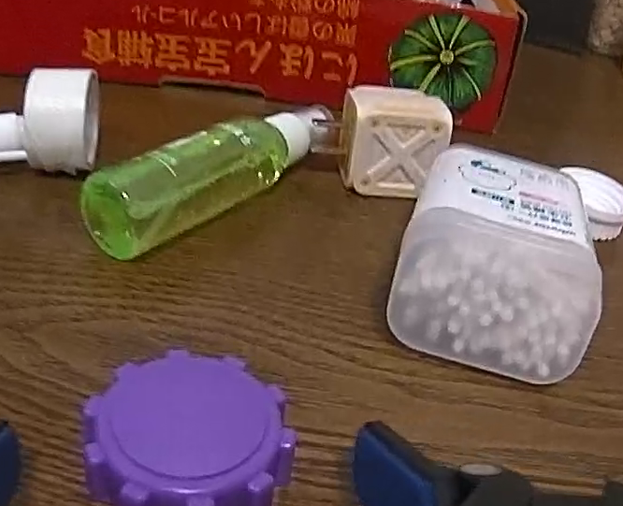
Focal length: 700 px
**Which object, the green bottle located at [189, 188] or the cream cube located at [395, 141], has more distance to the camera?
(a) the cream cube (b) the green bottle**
a

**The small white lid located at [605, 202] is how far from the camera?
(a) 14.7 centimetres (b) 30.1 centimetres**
b

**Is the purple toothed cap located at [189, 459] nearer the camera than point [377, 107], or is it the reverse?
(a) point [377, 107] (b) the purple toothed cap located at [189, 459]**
b

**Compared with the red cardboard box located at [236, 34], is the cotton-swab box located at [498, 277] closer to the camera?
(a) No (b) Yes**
b

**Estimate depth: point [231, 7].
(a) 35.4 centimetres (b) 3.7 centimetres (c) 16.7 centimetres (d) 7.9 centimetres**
a

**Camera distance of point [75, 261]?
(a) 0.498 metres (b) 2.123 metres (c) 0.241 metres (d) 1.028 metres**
c

